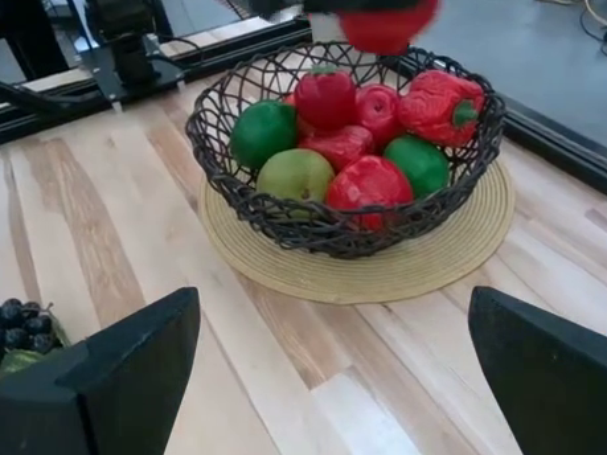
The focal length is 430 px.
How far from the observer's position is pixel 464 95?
421mm

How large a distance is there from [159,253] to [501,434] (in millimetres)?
357

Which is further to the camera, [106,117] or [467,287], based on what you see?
[106,117]

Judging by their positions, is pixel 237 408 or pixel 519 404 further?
pixel 237 408

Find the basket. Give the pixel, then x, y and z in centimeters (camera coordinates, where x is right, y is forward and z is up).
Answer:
[329,229], at (2.2, 34.9, -0.2)

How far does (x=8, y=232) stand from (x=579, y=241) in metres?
0.632

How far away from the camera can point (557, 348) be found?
0.074m

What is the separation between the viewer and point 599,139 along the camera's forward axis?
78.06 inches

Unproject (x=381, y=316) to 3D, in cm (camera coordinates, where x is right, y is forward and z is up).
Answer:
(7.1, 39.1, -8.2)

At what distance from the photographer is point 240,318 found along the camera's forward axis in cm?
39.7

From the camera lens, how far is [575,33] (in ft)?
8.987

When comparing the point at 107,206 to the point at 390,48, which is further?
the point at 107,206

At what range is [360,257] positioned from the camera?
1.431ft

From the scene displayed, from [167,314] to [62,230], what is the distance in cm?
47.4

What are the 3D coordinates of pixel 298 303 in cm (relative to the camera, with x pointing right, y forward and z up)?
(-0.5, 40.5, -7.2)

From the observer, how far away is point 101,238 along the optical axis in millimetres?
477

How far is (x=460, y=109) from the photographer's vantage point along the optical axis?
42.0 centimetres

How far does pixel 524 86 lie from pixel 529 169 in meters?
2.162

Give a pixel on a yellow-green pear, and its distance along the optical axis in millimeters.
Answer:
[294,177], 416 millimeters
